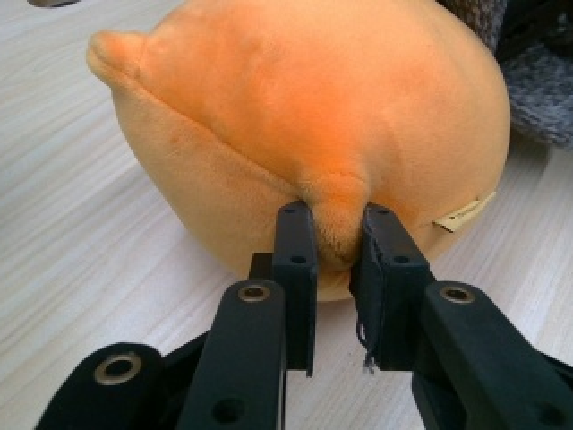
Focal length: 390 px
**checking depth order, the point at (355, 60) or the point at (387, 389) nearer the camera? Reply in plain English.**
The point at (355, 60) is closer to the camera.

**Is distance camera to the point at (468, 276) smaller than 8cm?**
No.

**I want to know how far the point at (468, 276) is from the point at (76, 178). Measure in cm. No need to be exact. Reply in plain English.**
Close to 20cm.

**how far away is the point at (292, 407) from the point at (387, 389)
Measure in cm. No need to be exact. Reply in plain English.**
I'd say 4cm.

**If I'm looking through this camera, how far away is the point at (292, 407), in cm? No need to be exact. Reply in plain English.**
About 14cm.

**closer to camera: the point at (76, 178) or the point at (401, 353)? Reply in plain English.**
It looks like the point at (401, 353) is nearer.

**What is the depth value of the point at (282, 296), in cm? No need to be exact. Reply in plain English.**
7cm.

